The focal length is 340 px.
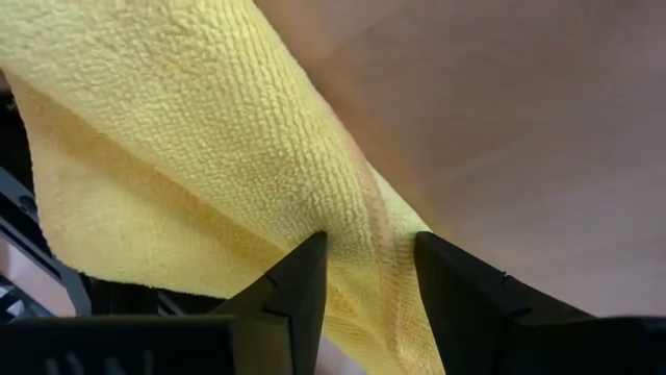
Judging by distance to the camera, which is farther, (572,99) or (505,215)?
(505,215)

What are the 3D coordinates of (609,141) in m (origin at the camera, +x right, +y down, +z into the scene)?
(0.073, -0.013, 0.089)

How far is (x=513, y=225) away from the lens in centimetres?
11.1

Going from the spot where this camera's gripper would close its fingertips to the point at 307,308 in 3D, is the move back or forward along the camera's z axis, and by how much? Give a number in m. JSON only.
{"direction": "back", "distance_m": 0.039}

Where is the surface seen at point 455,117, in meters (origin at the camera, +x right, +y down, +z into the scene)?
(0.035, -0.021, 0.098)

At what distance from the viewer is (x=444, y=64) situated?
91mm

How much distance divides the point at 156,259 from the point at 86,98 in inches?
2.47

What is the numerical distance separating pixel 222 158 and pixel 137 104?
27 millimetres

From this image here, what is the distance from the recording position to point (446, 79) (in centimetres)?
9.3

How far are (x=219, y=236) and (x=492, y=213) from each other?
97 millimetres

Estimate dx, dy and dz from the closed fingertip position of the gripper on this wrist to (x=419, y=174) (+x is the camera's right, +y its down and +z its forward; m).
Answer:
(0.018, -0.024, 0.002)

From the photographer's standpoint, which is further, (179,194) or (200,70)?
(179,194)

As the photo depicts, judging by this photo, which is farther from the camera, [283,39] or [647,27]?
[283,39]

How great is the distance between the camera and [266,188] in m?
0.10

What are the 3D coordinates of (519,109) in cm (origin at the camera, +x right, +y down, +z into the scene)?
(5.0, -2.2, 9.1)

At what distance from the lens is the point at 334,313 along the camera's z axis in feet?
0.44

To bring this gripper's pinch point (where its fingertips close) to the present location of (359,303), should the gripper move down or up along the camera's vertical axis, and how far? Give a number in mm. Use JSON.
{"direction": "down", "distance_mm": 23}

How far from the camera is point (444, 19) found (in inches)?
3.35

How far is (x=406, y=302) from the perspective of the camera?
11.9cm

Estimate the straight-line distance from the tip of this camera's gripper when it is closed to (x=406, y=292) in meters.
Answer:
0.02

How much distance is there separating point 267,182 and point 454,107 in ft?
0.20

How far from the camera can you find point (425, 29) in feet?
0.29

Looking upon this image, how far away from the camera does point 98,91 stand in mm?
91

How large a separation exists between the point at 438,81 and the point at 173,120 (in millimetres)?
76
